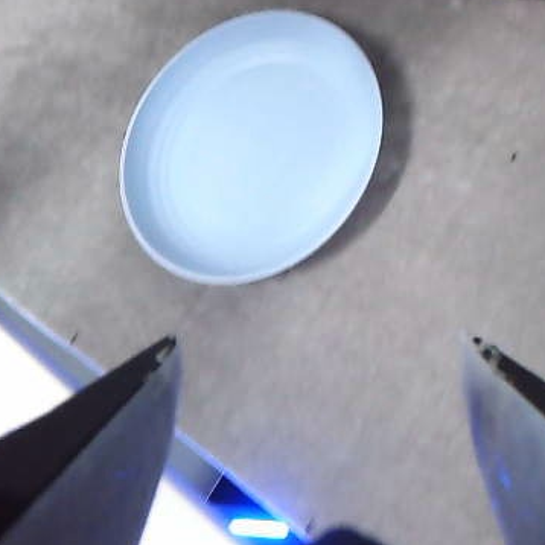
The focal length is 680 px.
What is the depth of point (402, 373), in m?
0.41
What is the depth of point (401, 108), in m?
0.47
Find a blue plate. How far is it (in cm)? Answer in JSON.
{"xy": [254, 133], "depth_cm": 49.8}
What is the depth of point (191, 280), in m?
0.48
